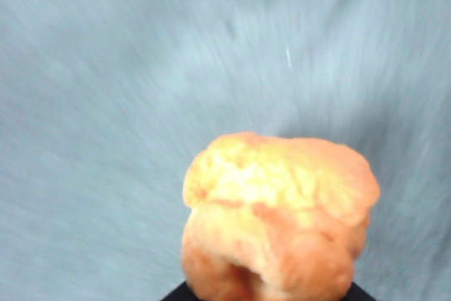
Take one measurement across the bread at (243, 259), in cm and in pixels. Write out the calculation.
True size ≈ 4.1 cm
Opposite edges: (181, 258), (353, 261)
Apparent size = sqrt((353 - 181)^2 + (261 - 258)^2) = 172 px
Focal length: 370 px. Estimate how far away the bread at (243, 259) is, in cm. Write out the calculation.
Depth = focal length * true size / apparent size = 370 * 4.1 / 172 = 8.8 cm
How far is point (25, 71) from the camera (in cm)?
19.3
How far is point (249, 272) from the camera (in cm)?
8.5
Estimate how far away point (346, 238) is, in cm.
8.6
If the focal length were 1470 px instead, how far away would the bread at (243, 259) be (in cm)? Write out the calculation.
Depth = focal length * true size / apparent size = 1470 * 4.1 / 172 = 35.0 cm
